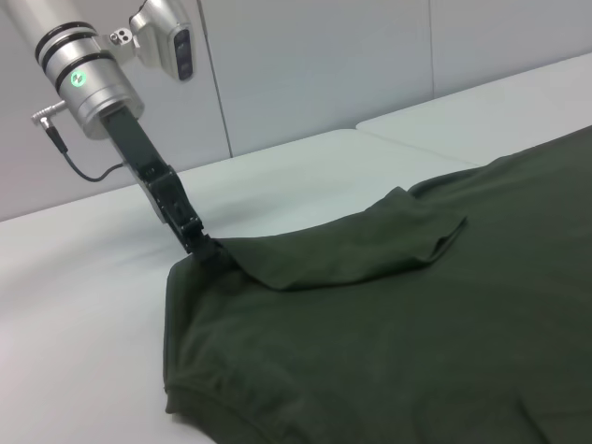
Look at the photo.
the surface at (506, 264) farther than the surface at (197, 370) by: 68 mm
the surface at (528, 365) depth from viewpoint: 338 mm
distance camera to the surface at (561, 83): 976 mm
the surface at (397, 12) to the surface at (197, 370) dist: 764 mm
